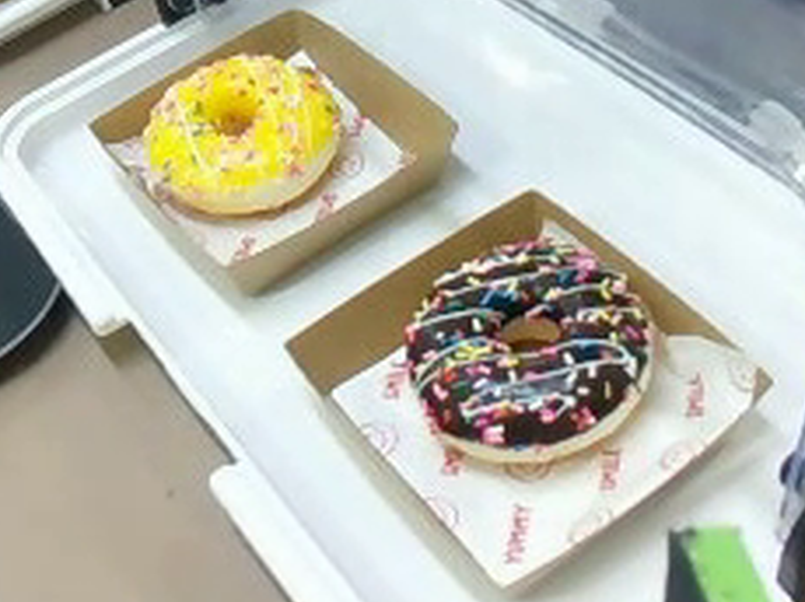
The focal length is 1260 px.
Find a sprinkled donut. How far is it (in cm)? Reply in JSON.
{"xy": [530, 344], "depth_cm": 45.7}
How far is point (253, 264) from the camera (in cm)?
54.4
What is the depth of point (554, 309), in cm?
46.4
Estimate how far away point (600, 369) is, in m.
0.442
